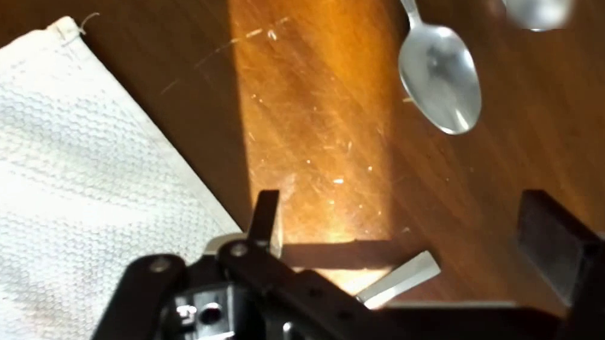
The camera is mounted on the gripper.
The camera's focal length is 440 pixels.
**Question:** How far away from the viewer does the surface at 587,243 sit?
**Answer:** 12.2 centimeters

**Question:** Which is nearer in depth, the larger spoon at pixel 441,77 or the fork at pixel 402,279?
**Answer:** the larger spoon

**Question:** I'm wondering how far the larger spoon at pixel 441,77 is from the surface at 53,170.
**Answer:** 20.4 centimeters

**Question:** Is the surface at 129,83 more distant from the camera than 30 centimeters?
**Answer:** no

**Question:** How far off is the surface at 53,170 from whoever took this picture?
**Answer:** 23.6 centimeters

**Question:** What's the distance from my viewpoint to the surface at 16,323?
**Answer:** 28.2 centimeters

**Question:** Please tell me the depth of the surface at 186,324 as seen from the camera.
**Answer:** 11.5 centimeters

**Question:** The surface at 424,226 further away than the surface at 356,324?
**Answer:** yes

